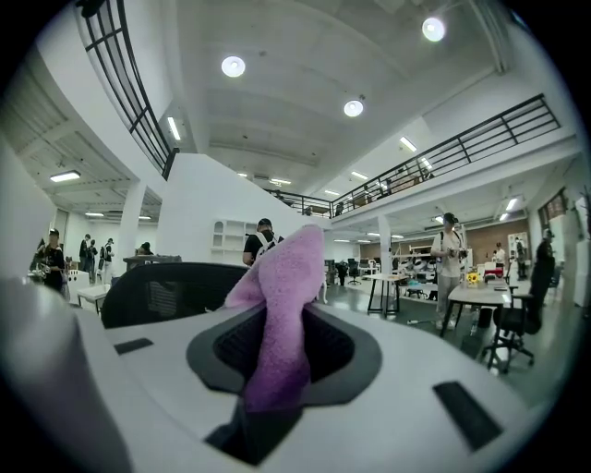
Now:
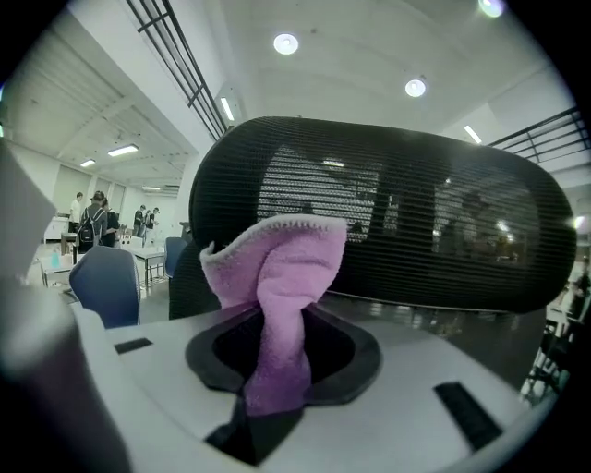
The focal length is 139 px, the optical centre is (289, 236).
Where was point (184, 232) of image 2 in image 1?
[128, 269]
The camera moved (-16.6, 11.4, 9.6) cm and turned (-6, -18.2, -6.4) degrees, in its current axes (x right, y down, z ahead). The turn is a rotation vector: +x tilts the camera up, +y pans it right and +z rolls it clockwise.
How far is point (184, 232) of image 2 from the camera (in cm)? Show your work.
Match in image 1: (128, 269)
Lens distortion: too large to triangulate
Depth ≈ 158.1 cm
